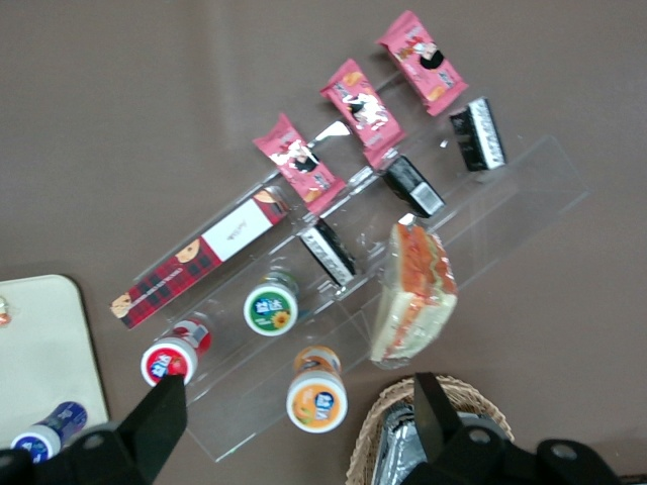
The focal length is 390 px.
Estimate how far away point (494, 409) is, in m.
0.54
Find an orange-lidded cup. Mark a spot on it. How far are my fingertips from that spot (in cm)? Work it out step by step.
Where the fingertips would meet: pixel (303, 376), depth: about 15.5 cm
Orange-lidded cup: pixel (315, 388), depth: about 35.2 cm
Forward = object depth - fingertip depth = 35.2 - 15.5 = 19.7 cm
Right of the fingertips: about -0.1 cm
Down from the fingertips: about 7.9 cm
Distance = sqrt(forward^2 + right^2 + down^2) = sqrt(19.7^2 + (-0.1)^2 + 7.9^2) = 21.2 cm
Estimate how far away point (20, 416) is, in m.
0.60
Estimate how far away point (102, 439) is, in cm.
9.6
